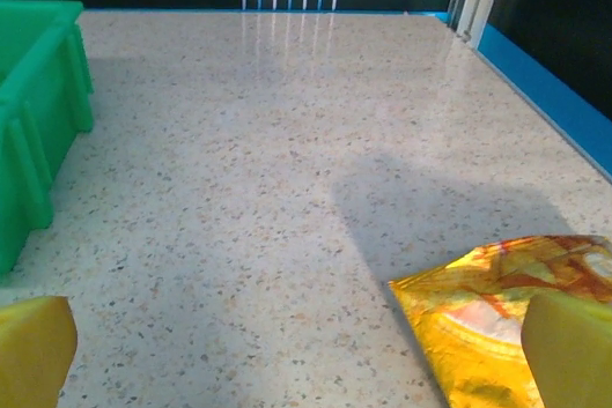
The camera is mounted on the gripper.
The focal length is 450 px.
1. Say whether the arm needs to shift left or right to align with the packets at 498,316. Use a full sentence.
Relative to my fingers, the packets at 498,316 is on my right.
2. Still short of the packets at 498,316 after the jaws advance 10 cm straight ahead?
No
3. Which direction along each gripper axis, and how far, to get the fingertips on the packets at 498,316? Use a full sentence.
You'd move 8.2 cm to the right, 6.8 cm down and 6.7 cm forward.
